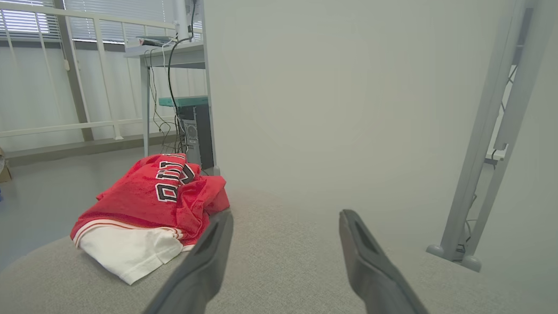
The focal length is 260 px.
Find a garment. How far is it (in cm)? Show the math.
Location: (149, 212)
Edges: (104, 267), (197, 164)
Size in the image = √((197 - 104)² + (267 - 164)²) = 139 px
Actual size ≈ 19.9 cm
Distance from the camera = focal length × actual size / size in the image = 260 × 19.9 / 139 = 37.2 cm
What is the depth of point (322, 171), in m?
0.813
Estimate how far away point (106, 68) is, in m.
2.151
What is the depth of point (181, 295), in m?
0.069
